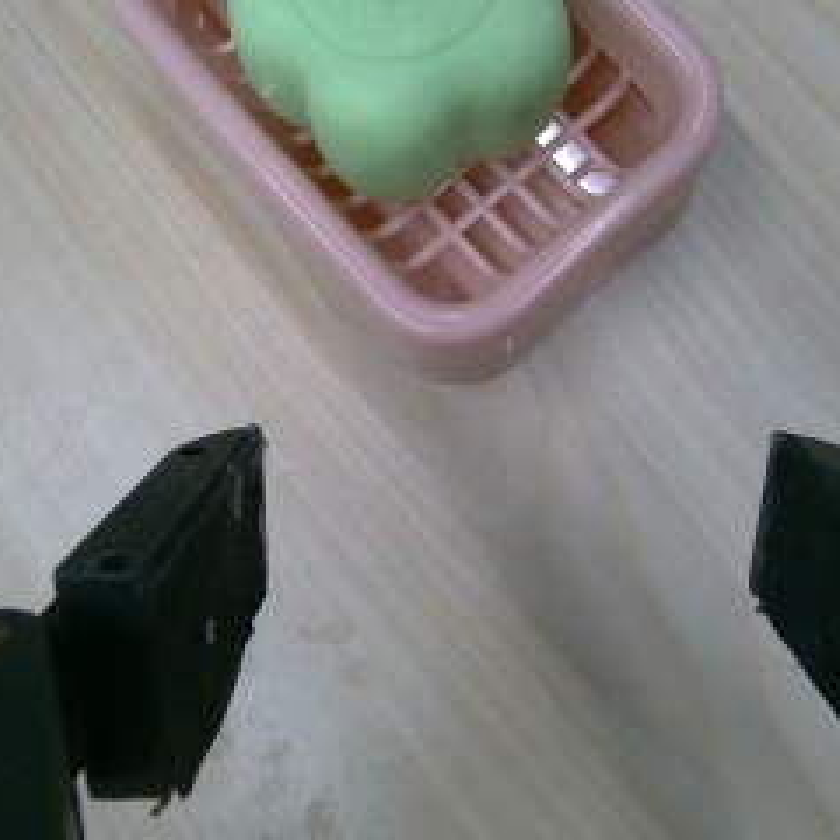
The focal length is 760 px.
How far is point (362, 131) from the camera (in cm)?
13.6
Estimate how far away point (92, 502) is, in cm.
17.9
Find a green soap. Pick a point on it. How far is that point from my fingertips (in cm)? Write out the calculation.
Where the fingertips would meet: pixel (496, 463), depth ≈ 11.2 cm
Green soap: pixel (397, 82), depth ≈ 13.3 cm
Ahead = object depth - fingertip depth = 13.3 - 11.2 = 2.1 cm
Right of the fingertips ≈ -1.6 cm
Down from the fingertips ≈ -6.6 cm
Straight-line distance = √(ahead² + right² + down²) = √(2.1² + (-1.6)² + (-6.6)²) = 7.1 cm
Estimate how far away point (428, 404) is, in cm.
17.8
